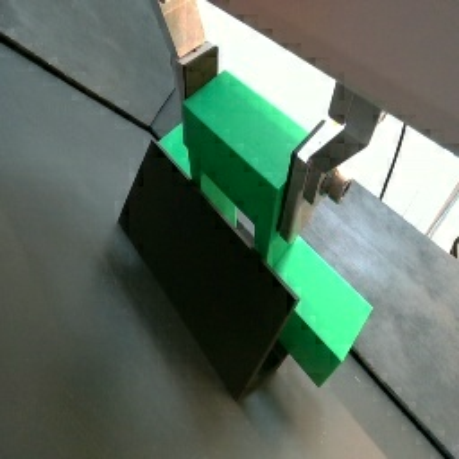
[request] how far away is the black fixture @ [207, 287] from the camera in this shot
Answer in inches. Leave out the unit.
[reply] 6.0
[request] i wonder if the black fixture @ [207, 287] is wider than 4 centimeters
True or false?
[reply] true
